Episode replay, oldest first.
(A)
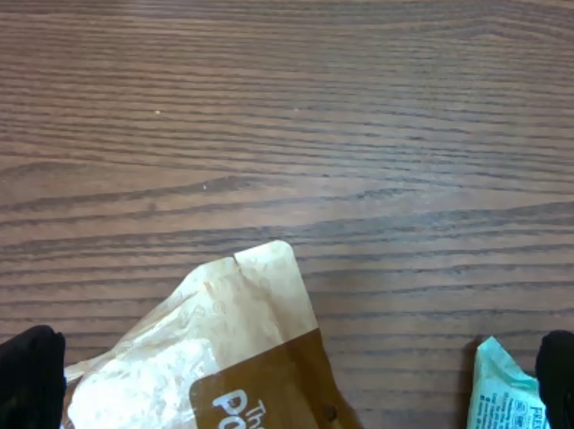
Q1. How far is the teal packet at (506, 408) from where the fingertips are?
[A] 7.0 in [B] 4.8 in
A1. B

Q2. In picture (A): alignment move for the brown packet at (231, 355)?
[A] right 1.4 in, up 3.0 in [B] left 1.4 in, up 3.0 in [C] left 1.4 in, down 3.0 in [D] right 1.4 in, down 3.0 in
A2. C

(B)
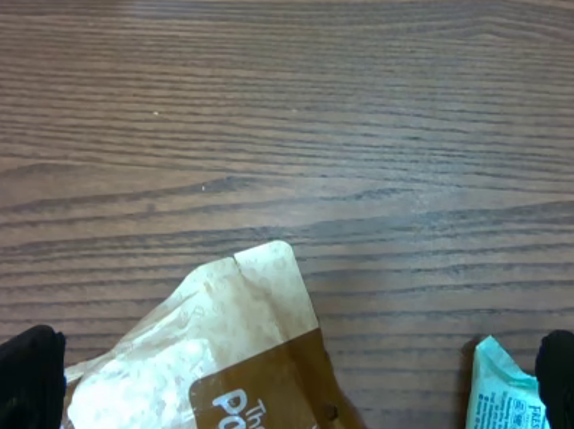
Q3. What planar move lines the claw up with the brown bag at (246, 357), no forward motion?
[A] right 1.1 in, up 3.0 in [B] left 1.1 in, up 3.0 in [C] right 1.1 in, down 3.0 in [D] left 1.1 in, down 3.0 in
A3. D

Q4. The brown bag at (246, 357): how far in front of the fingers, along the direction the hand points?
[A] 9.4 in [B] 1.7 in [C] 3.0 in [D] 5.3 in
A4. C

